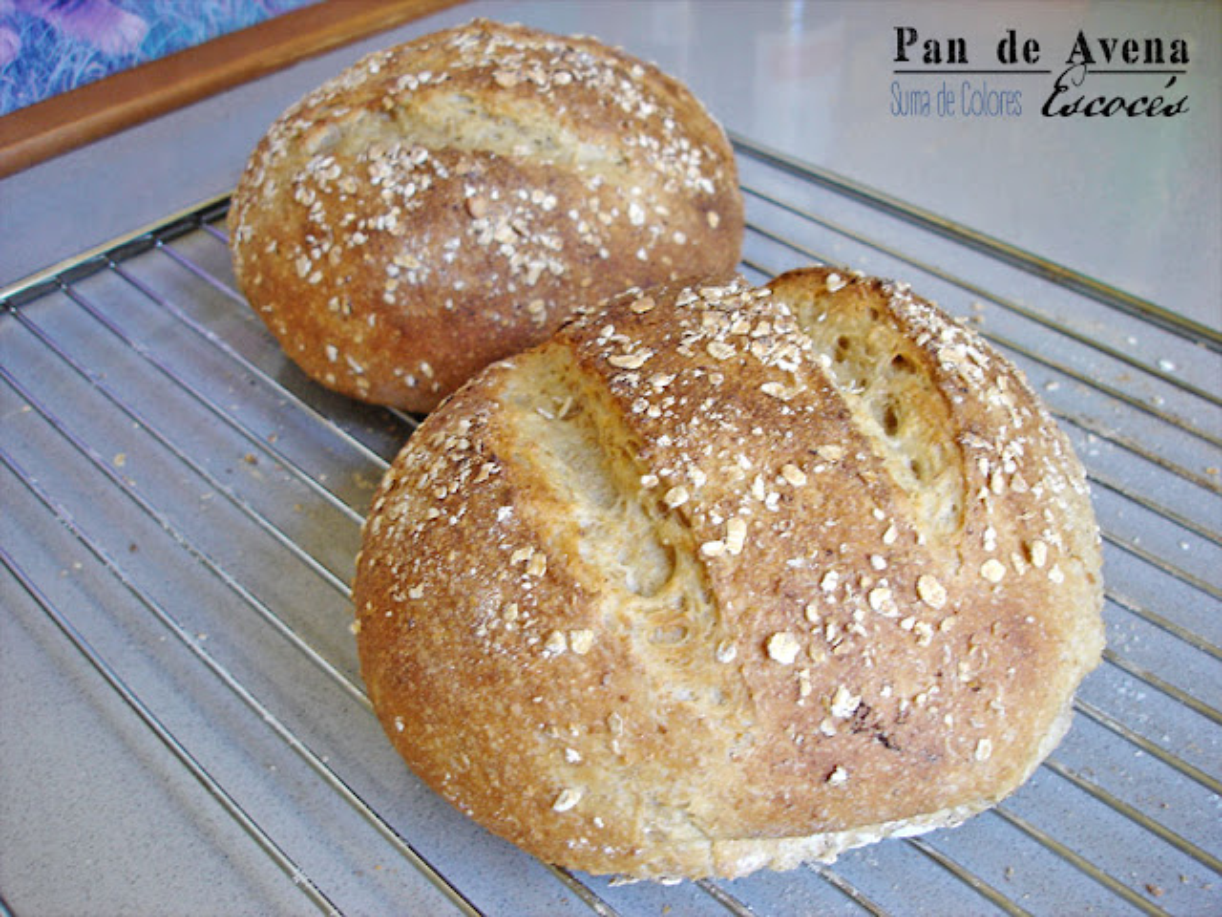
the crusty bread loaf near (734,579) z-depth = 47.2 centimetres
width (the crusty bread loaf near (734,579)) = 21.0 centimetres
